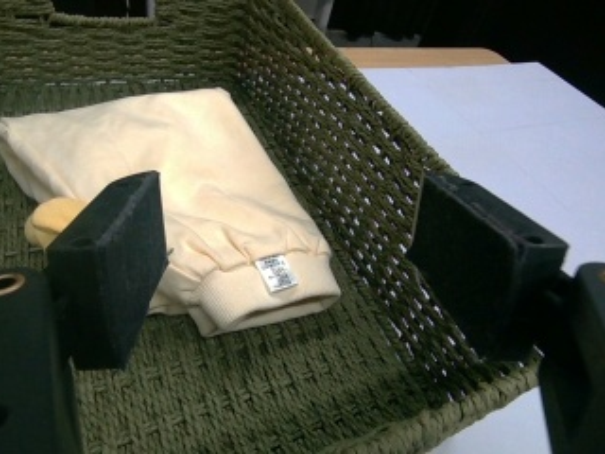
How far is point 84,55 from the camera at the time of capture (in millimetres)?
346

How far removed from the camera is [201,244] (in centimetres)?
21.7

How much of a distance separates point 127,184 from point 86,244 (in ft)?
0.10

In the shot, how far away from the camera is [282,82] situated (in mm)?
341

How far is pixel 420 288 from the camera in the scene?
240 mm

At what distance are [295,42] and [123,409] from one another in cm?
27.3

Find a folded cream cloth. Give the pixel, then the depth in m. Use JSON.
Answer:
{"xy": [180, 190], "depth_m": 0.259}

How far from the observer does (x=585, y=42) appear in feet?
3.60

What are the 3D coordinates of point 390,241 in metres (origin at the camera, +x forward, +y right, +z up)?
(0.256, 0.053, -0.009)

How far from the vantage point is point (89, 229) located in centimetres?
7.6

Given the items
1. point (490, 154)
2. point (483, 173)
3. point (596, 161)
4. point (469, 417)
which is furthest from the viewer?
point (596, 161)

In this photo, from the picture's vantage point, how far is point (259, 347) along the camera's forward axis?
0.24 m

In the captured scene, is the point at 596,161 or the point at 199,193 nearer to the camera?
the point at 199,193

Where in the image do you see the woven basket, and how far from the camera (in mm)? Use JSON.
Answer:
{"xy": [360, 161], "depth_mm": 267}

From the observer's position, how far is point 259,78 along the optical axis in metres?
0.38

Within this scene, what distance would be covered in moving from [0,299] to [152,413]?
0.17m

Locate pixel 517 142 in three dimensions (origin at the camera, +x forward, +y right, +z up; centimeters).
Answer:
(50.8, 25.4, 10.0)

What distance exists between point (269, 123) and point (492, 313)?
0.32 metres

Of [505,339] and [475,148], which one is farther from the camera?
[475,148]
